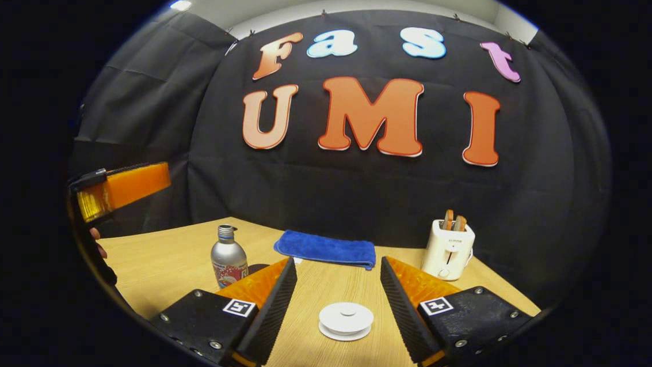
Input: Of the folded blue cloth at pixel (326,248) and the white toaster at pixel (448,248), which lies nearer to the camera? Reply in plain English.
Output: Of the folded blue cloth at pixel (326,248) and the white toaster at pixel (448,248), the shallower in depth is the white toaster.
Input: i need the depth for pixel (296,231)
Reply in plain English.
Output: The depth at pixel (296,231) is 28.1 inches.
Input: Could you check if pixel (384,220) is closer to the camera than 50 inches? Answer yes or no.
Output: yes
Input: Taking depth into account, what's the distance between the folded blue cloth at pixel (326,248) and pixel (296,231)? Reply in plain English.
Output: The distance from the folded blue cloth at pixel (326,248) to pixel (296,231) is 7.3 inches.
